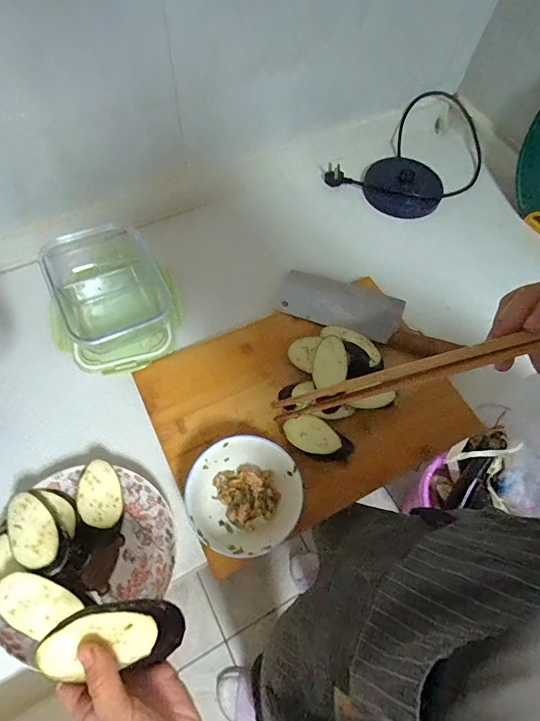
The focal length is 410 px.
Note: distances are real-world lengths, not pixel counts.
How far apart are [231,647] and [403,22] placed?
1.43 m

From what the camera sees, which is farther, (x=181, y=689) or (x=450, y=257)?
(x=450, y=257)

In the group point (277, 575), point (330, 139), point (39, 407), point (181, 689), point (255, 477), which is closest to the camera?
point (181, 689)

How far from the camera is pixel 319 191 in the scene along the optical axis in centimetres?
77.7

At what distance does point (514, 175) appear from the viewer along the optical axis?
81.0cm

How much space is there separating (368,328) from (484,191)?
0.36 metres

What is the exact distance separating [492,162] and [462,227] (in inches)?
8.00

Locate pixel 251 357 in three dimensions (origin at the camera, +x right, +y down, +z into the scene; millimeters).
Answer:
(-27, -5, 585)

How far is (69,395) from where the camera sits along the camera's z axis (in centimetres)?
57.0

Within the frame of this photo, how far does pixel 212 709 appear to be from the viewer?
1.00m

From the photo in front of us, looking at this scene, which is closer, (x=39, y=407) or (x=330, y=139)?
(x=39, y=407)

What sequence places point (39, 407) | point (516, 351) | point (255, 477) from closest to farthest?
1. point (516, 351)
2. point (255, 477)
3. point (39, 407)

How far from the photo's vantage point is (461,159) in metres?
0.84

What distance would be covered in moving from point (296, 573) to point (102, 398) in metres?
0.84

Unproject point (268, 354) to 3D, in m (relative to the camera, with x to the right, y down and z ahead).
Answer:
(-0.003, -0.008, 0.585)

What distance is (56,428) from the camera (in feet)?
1.82

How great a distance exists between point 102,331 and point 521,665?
0.58m

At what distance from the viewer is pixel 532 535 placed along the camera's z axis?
258 mm

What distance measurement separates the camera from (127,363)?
577 millimetres

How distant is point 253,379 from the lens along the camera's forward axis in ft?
1.87

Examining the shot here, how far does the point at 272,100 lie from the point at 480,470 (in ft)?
2.96

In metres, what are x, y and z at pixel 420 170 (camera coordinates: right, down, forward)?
(0.275, -0.347, 0.748)
